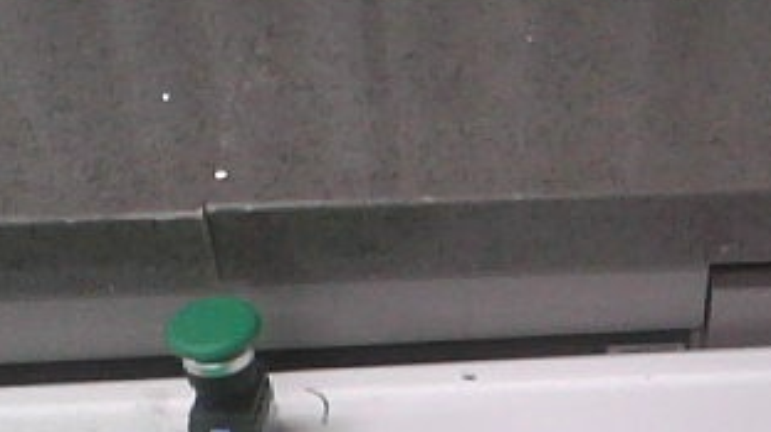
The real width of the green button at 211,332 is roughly 38 mm.
